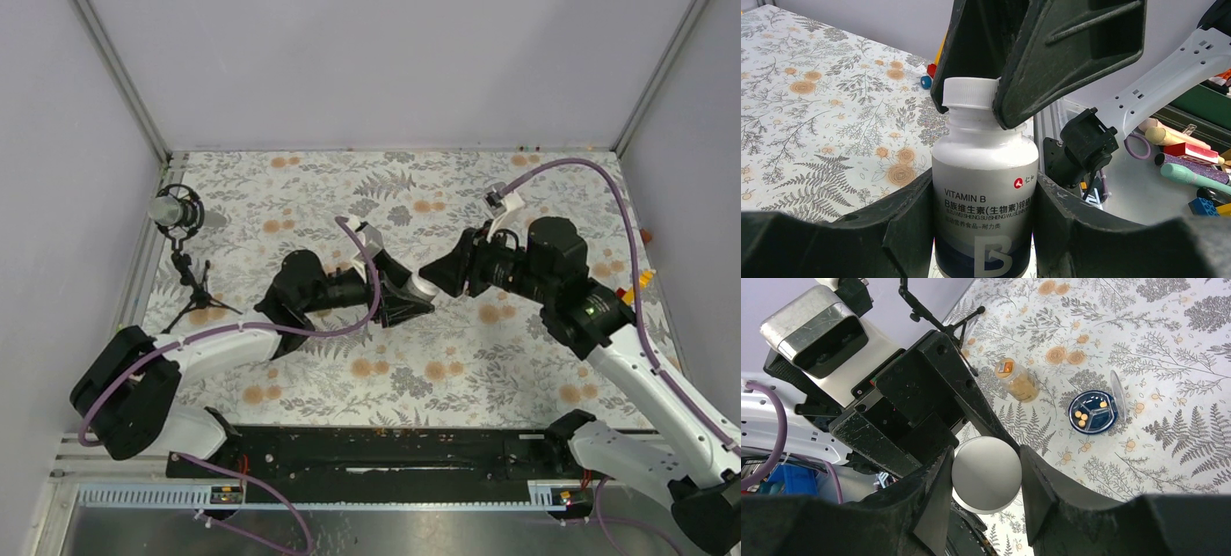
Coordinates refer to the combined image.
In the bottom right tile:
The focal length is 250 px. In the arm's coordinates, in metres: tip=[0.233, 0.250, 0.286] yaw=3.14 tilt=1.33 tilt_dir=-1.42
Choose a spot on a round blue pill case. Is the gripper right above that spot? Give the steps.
Round blue pill case: at (1091, 412)
Spot straight below the gripper: (987, 450)
Gap right in the image ≈ 0.024 m
Gap up in the image ≈ 0.125 m
Image right, in the arm's axes = (cos(yaw), sin(yaw)) = (cos(3.14), sin(3.14)) = (-1.000, 0.002)
Image up, in the arm's axes = (-sin(yaw), cos(yaw)) = (-0.002, -1.000)
Move = gap right × image right + gap up × image up = 0.024 × (-1.000, 0.002) + 0.125 × (-0.002, -1.000) = (-0.024, -0.125) m
Goal = tip + move = (0.233, 0.250) + (-0.024, -0.125) = (0.209, 0.125) m
Distance to move = √((-0.024)² + (-0.125)²) = 0.127 m
Lined up (within 0.02 m)? 0.127 ≥ 0.02, so no
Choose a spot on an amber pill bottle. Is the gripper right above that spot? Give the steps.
Amber pill bottle: at (1017, 381)
Spot straight below the gripper: (987, 450)
Gap right in the image ≈ -0.072 m (measured in the arm's xy plane; from this camera angle, the point appears right of the landing spot)
Gap up in the image ≈ 0.184 m
Image right, in the arm's axes = (cos(yaw), sin(yaw)) = (cos(3.14), sin(3.14)) = (-1.000, 0.002)
Image up, in the arm's axes = (-sin(yaw), cos(yaw)) = (-0.002, -1.000)
Move = gap right × image right + gap up × image up = -0.072 × (-1.000, 0.002) + 0.184 × (-0.002, -1.000) = (0.072, -0.184) m
Goal = tip + move = (0.233, 0.250) + (0.072, -0.184) = (0.305, 0.066) m
Distance to move = √(0.072² + (-0.184)²) = 0.198 m
Lined up (within 0.02 m)? 0.198 ≥ 0.02, so no
